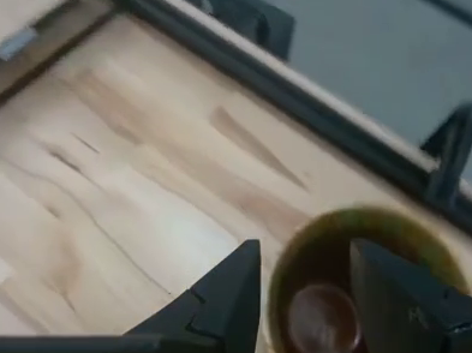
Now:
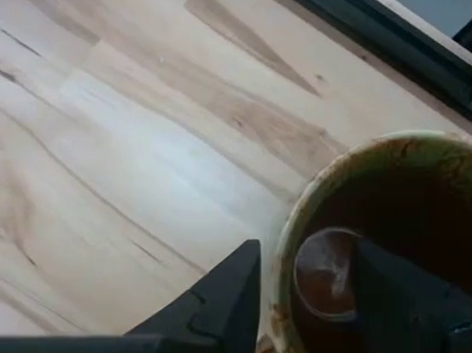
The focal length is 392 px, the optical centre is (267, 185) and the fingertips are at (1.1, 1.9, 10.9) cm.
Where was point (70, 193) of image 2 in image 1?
[109, 257]
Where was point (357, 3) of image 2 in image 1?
[334, 122]
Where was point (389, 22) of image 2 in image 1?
[360, 137]
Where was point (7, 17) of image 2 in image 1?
[79, 125]
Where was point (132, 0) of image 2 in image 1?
[169, 115]
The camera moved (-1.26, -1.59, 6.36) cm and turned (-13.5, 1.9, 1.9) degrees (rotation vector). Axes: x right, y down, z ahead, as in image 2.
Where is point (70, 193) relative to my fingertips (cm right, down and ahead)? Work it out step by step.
In image 1: (109, 257)
Lens distortion: small
With the camera's turn undone = (109, 257) rotated by (13.5, -1.9, -1.9) degrees = (97, 170)
Shift in x = 97 − 70 = 27 px
Pixels from centre = 97 − 267 = -170 px
Depth = (focal length × move right − pixels from centre × move ahead) ÷ shift = (392 × (-1.26) − (-170) × 6.36) ÷ 27 = (-493.92 − (-1081.2)) ÷ 27 = 587.28 ÷ 27 = 21.8 cm
Right of the camera = (x − centre x) × depth ÷ focal length = (70 − 267) × 21.8 ÷ 392 = -11.0 cm
Down from the camera = (y − centre y) × depth ÷ focal length = (193 − 185) × 21.8 ÷ 392 = 0.4 cm
Offset = (right, down, depth) − fingertips = (-11.0, 0.4, 21.8) − (1.1, 1.9, 10.9) = (-12.1, -1.5, 10.9) cm
Between the fingers? no
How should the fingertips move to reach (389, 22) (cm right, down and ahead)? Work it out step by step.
In image 1: (360, 137)
Lens distortion: small
With the camera's turn undone = (360, 137) rotated by (13.5, -1.9, -1.9) degrees = (348, 36)
Shift in x = 348 − 389 = -41 px
Pixels from centre = 348 − 267 = 81 px
Depth = (focal length × move right − pixels from centre × move ahead) ÷ shift = (392 × (-1.26) − 81 × 6.36) ÷ (-41) = (-493.92 − 515.16) ÷ (-41) = -1009.08 ÷ (-41) = 24.6 cm
Right of the camera ≈ 7.7 cm
Down from the camera ≈ -10.4 cm
Offset = (right, down, depth) − fingertips = (7.7, -10.4, 24.6) − (1.1, 1.9, 10.9) = (6.6, -12.3, 13.7) cm
Between the fingers? no
